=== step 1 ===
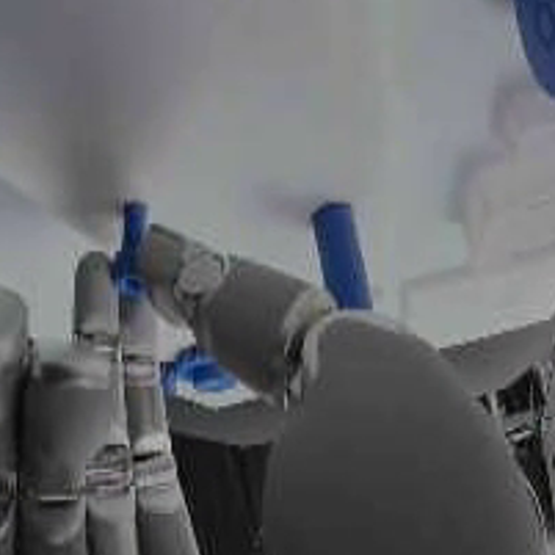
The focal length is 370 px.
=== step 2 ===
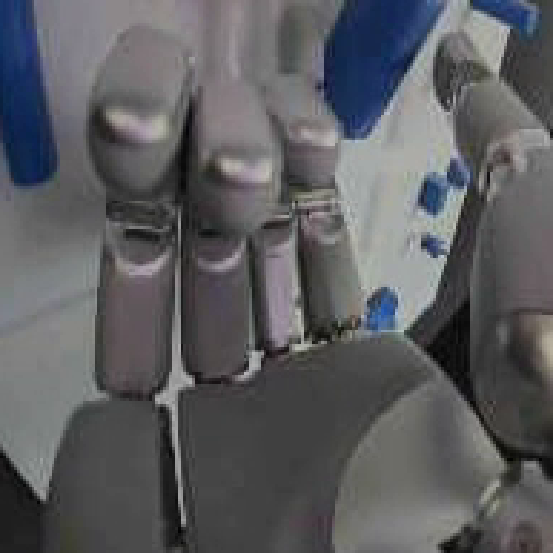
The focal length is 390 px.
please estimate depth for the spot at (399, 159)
22cm
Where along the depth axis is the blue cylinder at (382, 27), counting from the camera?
11cm
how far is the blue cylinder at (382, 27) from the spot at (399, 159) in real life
12cm
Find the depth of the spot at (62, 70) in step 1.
8cm
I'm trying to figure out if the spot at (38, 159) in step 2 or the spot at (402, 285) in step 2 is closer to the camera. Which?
the spot at (38, 159) in step 2
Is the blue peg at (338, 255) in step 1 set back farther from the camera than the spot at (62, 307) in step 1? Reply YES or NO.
NO
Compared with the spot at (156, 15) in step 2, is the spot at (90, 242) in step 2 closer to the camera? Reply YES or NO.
NO
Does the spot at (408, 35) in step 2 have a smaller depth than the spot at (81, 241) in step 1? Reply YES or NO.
YES
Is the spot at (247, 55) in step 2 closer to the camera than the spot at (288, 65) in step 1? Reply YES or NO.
NO
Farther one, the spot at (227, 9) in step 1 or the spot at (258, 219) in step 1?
the spot at (258, 219) in step 1
